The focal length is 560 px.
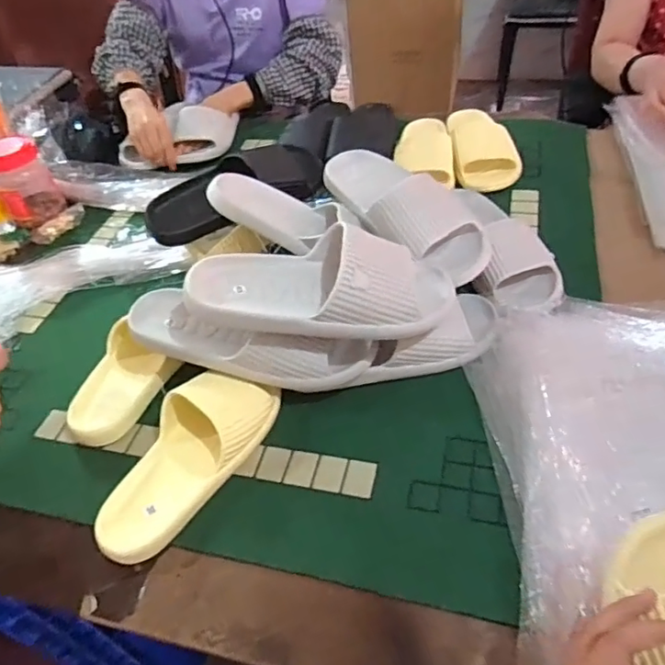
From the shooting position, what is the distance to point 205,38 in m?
1.127

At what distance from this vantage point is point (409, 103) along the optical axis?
1.785 meters

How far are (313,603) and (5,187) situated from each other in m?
0.779

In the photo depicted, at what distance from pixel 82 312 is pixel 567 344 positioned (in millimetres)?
625

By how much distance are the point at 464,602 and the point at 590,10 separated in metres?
1.095

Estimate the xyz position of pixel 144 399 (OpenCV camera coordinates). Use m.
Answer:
(-0.215, 0.076, 0.644)

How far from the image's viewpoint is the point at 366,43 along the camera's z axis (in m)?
1.864

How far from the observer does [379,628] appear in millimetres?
467

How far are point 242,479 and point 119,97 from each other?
0.770 meters

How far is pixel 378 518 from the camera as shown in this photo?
537mm

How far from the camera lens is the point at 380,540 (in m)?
0.530

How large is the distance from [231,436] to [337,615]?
0.193 meters

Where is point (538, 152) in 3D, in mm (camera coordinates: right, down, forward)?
(319, -279, 870)

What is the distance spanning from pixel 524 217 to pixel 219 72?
725 mm

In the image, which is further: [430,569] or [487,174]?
[487,174]

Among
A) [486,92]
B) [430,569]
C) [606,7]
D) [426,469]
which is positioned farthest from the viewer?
[486,92]

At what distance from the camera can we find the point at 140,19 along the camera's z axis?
1.085 meters

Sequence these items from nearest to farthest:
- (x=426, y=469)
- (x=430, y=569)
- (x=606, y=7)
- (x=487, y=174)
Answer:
(x=430, y=569) → (x=426, y=469) → (x=487, y=174) → (x=606, y=7)

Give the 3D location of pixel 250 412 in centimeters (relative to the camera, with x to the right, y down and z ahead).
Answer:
(-8.6, 8.4, 58.8)

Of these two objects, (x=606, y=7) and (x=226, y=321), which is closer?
(x=226, y=321)

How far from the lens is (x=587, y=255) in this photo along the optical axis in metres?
0.738

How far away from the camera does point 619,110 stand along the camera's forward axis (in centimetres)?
87.9

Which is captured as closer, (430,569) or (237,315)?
(430,569)
